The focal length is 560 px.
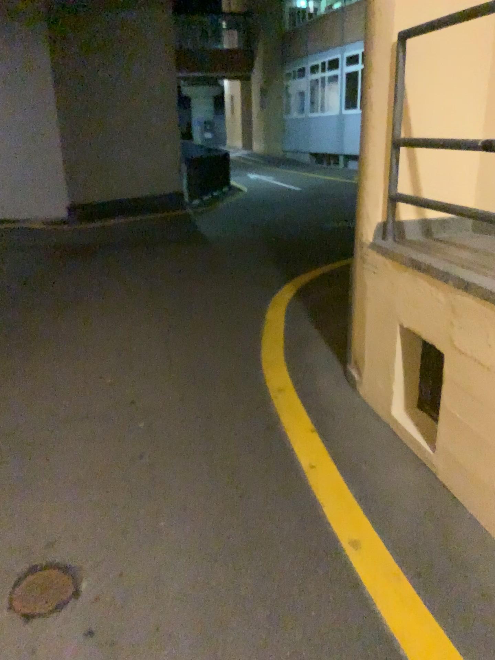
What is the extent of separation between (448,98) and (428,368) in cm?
132

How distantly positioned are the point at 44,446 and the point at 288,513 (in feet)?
4.17

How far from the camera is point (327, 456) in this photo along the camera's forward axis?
259 cm

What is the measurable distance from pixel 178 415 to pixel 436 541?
4.79ft

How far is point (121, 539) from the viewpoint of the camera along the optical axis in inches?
82.3

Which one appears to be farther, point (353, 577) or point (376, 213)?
point (376, 213)

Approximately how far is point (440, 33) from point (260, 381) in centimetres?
204

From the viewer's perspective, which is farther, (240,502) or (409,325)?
(409,325)

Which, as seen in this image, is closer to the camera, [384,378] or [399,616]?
[399,616]

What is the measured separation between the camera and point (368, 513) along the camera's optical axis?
2.20 m

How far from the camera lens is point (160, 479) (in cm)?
244

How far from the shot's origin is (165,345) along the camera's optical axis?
3936 mm

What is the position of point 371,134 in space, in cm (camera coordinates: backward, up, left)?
(-275, 93, -62)

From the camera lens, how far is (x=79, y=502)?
2.30 meters

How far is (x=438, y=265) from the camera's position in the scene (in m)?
2.28

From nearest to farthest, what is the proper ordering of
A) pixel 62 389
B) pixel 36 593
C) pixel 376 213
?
1. pixel 36 593
2. pixel 376 213
3. pixel 62 389

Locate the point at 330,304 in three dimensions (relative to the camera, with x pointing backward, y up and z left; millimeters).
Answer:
(-4660, 155, -700)

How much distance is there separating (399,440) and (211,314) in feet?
7.19

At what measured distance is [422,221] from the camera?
111 inches

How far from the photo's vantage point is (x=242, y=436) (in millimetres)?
2779

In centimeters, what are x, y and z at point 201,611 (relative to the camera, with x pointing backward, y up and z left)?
(-177, -92, 14)

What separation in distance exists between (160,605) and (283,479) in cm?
81

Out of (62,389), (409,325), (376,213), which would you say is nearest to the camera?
(409,325)
